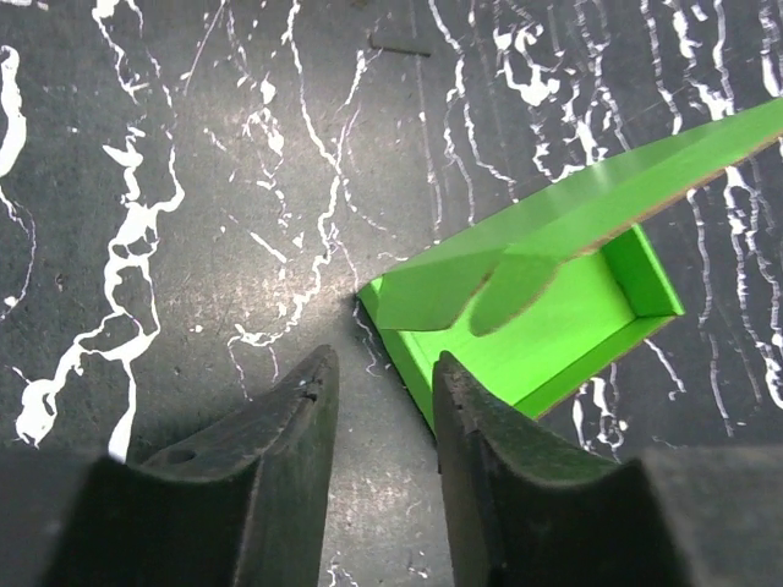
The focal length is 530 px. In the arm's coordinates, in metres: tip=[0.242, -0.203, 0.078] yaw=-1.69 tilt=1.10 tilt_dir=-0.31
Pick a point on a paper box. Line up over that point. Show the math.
Paper box: at (586, 278)
Going straight down, the gripper lands at: (328, 372)
Error right in the image ≈ 0.124 m
Error up in the image ≈ 0.046 m
Image right, in the arm's axes = (cos(yaw), sin(yaw)) = (cos(-1.69), sin(-1.69)) = (-0.119, -0.993)
Image up, in the arm's axes = (-sin(yaw), cos(yaw)) = (0.993, -0.119)
Move = error right × image right + error up × image up = 0.124 × (-0.119, -0.993) + 0.046 × (0.993, -0.119) = (0.031, -0.129) m
Target = tip + move = (0.242, -0.203) + (0.031, -0.129) = (0.273, -0.332) m
Length of the move = √(0.031² + (-0.129)²) = 0.133 m
Already lined up (within 0.02 m)? 0.133 ≥ 0.02, so no
